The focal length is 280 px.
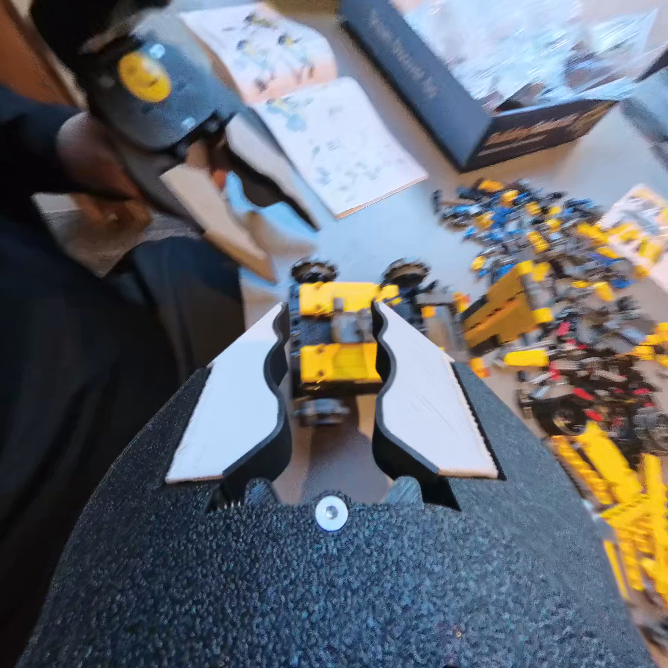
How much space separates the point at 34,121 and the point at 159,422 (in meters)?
0.304

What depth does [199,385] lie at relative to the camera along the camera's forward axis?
8.5cm

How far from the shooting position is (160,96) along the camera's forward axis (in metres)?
0.175

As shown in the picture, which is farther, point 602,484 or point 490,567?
point 602,484

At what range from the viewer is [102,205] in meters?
0.901

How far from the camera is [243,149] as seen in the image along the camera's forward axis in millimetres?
208

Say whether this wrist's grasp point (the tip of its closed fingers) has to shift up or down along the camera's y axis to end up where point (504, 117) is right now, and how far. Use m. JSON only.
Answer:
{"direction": "up", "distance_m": 0.195}

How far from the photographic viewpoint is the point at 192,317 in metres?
0.322

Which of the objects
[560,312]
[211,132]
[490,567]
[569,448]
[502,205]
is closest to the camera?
[490,567]

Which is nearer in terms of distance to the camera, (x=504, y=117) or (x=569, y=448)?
(x=569, y=448)

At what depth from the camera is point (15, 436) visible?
0.145 metres

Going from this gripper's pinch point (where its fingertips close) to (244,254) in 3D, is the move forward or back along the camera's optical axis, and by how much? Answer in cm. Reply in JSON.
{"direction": "forward", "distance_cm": 5.6}

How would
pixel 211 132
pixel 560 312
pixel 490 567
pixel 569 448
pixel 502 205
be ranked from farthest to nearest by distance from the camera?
pixel 502 205 → pixel 560 312 → pixel 569 448 → pixel 211 132 → pixel 490 567

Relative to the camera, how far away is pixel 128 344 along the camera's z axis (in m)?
0.226

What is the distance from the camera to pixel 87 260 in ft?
3.128

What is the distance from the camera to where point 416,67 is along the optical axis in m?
0.321

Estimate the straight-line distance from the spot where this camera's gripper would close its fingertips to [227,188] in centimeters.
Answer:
20.6

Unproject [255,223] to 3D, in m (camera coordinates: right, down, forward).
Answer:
(-0.075, -0.105, 0.267)

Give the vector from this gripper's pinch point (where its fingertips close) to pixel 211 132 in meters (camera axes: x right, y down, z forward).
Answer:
(-0.085, -0.127, 0.044)

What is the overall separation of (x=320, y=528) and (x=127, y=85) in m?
0.246

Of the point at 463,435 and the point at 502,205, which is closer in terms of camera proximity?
the point at 463,435

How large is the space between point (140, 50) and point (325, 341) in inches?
8.29

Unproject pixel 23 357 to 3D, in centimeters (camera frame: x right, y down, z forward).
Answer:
(-17.6, 1.3, 15.9)

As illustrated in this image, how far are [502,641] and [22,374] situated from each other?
22.9 centimetres

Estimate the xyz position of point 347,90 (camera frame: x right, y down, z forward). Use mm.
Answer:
(16, -289, 333)

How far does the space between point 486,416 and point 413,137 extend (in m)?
0.374

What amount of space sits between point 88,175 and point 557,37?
1.639 feet
